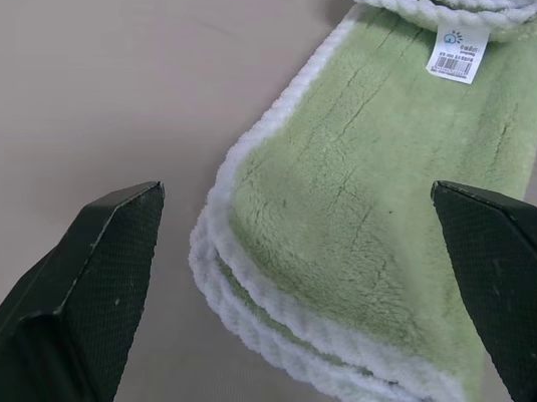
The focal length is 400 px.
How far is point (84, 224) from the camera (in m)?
0.071
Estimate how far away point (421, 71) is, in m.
0.192
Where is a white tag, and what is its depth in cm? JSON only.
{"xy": [460, 45], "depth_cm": 18.8}
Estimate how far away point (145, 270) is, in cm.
8.8
